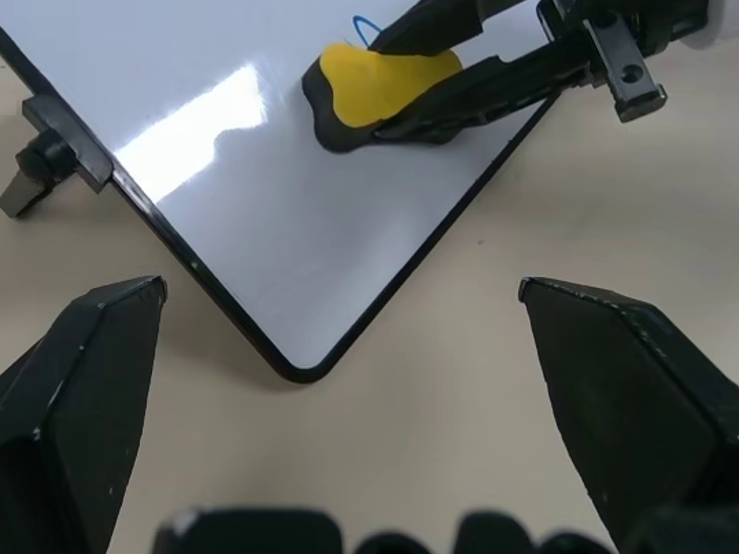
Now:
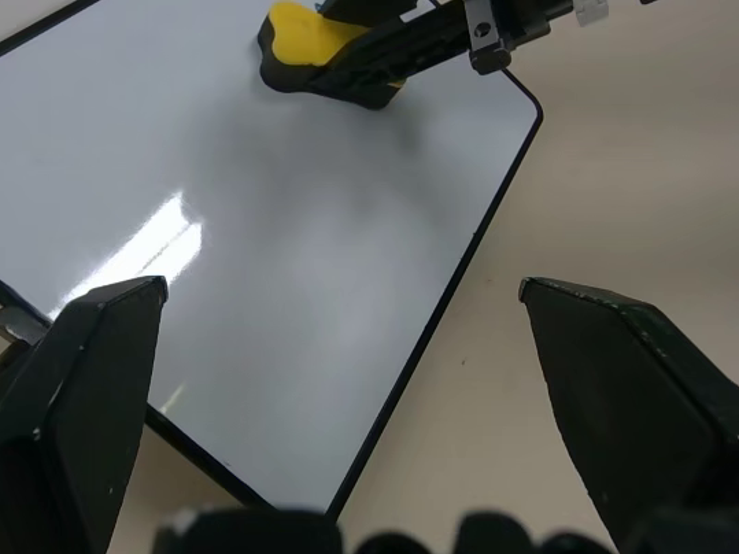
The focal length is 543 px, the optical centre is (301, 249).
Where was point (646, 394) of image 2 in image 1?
on the gripper
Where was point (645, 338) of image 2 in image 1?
on the gripper
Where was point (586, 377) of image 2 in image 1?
on the gripper
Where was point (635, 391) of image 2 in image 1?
on the gripper
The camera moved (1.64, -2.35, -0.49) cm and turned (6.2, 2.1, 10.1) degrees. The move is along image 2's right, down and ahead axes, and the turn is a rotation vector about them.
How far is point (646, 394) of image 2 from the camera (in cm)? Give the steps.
Same point in image 1: it moves with the camera, so can't triangulate
Estimated depth ≈ 6.9 cm
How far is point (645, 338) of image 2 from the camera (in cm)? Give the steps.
Same point in image 1: it moves with the camera, so can't triangulate
Estimated depth ≈ 7.1 cm
